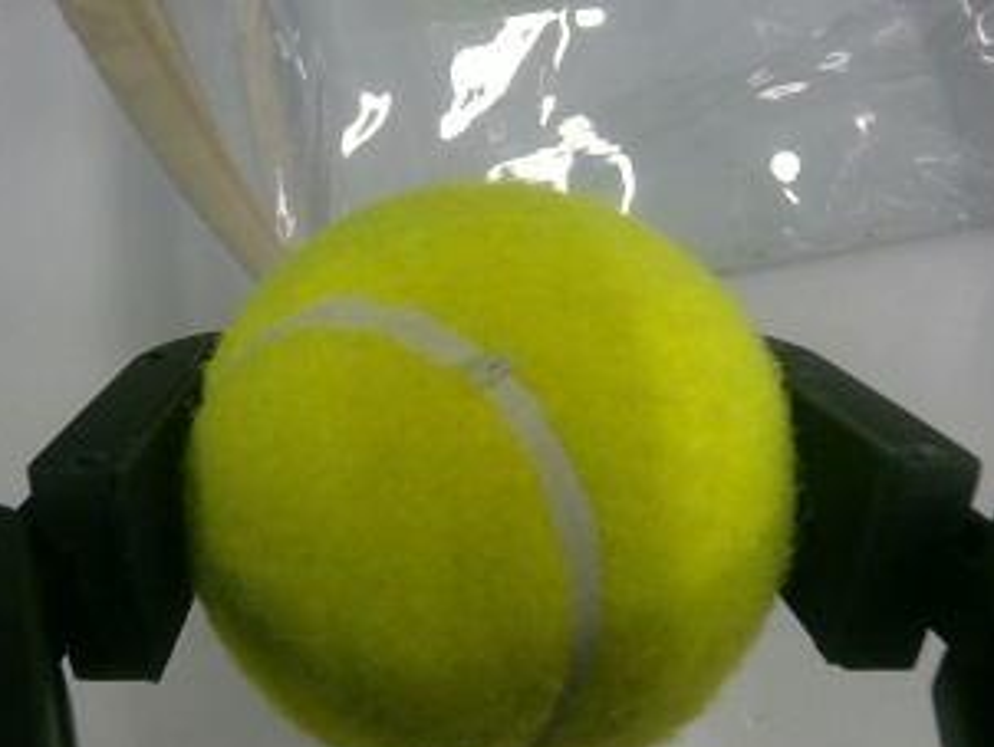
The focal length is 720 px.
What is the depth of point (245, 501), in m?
0.074
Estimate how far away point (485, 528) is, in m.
0.065
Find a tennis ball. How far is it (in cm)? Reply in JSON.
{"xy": [488, 478], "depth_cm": 6.5}
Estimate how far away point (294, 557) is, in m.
0.070
